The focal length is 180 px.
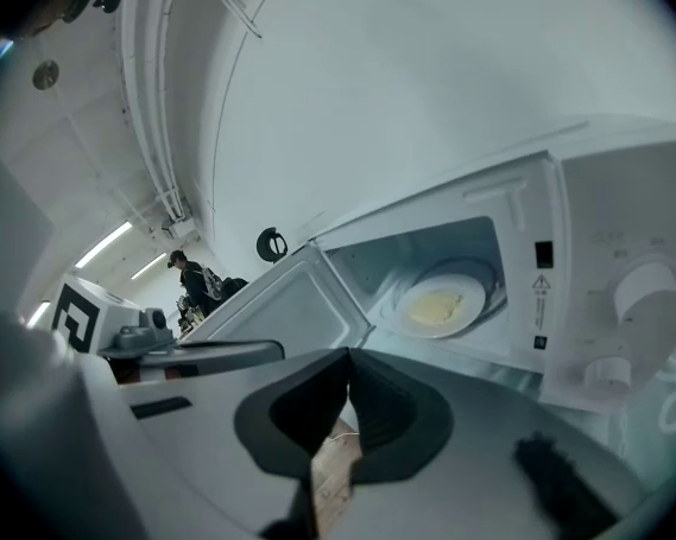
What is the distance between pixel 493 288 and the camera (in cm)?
22.1

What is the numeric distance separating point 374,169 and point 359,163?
0.067 metres

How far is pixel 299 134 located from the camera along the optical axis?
2.175ft

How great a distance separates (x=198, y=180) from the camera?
1.767 meters

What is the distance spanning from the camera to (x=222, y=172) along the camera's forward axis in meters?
1.299

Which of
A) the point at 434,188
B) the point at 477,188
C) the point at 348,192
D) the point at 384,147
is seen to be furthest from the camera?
the point at 348,192

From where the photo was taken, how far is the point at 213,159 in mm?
1279

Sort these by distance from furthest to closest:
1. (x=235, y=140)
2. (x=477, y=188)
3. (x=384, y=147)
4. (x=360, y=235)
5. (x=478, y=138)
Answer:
(x=235, y=140) → (x=384, y=147) → (x=478, y=138) → (x=360, y=235) → (x=477, y=188)

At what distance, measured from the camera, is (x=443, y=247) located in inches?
16.11

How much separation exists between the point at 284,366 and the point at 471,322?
0.236 meters

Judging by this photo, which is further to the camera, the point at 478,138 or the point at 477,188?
the point at 478,138

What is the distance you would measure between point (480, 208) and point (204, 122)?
1.983m

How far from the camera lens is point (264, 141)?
811 mm

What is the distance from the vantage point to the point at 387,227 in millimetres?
174

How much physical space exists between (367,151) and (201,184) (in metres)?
2.234

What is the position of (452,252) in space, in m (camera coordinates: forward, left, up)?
(0.377, -0.270, 0.040)

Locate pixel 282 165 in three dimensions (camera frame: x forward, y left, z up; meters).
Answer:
(0.839, 0.301, 0.544)

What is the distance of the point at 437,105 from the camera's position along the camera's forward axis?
1.076 feet

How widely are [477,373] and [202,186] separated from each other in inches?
106.25

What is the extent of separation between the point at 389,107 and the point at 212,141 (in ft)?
5.087

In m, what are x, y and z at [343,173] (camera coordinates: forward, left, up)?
(0.664, -0.020, 0.388)

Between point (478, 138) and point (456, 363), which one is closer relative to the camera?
point (456, 363)

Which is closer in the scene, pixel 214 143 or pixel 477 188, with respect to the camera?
pixel 477 188
